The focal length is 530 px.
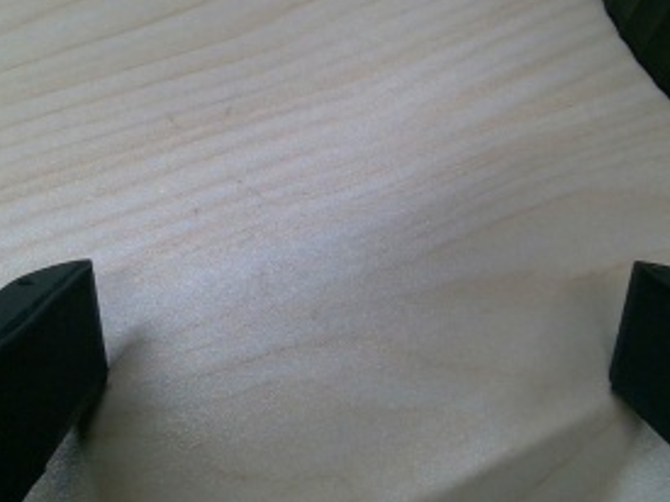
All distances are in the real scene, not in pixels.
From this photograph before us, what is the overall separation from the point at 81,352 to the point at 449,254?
0.07 metres

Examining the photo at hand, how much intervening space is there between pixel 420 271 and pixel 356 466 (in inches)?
1.51

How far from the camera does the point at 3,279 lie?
3.95 inches

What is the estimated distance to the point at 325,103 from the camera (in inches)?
4.85

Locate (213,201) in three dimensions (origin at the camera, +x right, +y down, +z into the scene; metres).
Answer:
(-0.026, -0.010, 0.110)

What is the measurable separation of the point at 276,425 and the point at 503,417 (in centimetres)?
4.0

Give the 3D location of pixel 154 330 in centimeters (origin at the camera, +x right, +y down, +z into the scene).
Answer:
(-3.4, 1.5, 9.7)

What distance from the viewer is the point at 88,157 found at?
114 millimetres

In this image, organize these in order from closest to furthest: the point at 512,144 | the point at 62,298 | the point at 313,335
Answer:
the point at 62,298
the point at 313,335
the point at 512,144

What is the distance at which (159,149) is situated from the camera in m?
0.12

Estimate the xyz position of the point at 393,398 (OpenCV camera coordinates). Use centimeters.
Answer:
(1.0, 2.6, 9.4)

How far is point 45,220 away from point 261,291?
4.8 centimetres

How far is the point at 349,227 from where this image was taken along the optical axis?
0.11 meters

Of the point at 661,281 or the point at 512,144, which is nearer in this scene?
the point at 661,281

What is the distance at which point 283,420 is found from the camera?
0.300 ft

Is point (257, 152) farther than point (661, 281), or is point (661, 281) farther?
point (257, 152)

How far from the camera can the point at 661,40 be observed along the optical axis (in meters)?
0.12

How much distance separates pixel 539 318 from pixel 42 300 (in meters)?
0.09

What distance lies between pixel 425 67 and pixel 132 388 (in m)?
0.10

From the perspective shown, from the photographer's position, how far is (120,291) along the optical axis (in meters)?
0.10

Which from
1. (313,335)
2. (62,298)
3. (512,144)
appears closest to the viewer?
(62,298)

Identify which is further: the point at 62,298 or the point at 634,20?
the point at 634,20

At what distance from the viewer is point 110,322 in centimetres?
9.8
